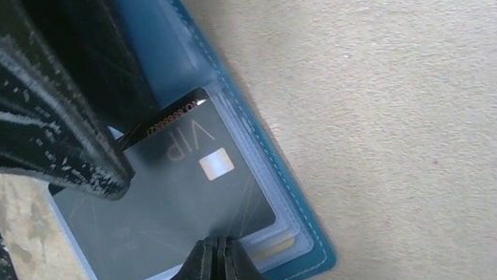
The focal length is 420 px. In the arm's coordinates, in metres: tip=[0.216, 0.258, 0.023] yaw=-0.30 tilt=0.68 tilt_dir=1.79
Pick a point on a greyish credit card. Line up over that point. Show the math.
Greyish credit card: pixel (193, 198)
Where the gripper would land: (234, 243)
Offset right in the picture ≈ -0.013 m
Offset up in the picture ≈ 0.019 m
Picture right, in the arm's axes = (cos(yaw), sin(yaw)) = (cos(-0.30), sin(-0.30)) = (0.955, -0.296)
Picture up, in the arm's axes = (-sin(yaw), cos(yaw)) = (0.296, 0.955)
Move = offset right × picture right + offset up × picture up = -0.013 × (0.955, -0.296) + 0.019 × (0.296, 0.955) = (-0.007, 0.022) m
New position = tip + move = (0.216, 0.258) + (-0.007, 0.022) = (0.209, 0.280) m
Length of the move = √((-0.007)² + 0.022²) = 0.023 m
Lined up before the move (within 0.02 m)? 0.023 ≥ 0.02, so no
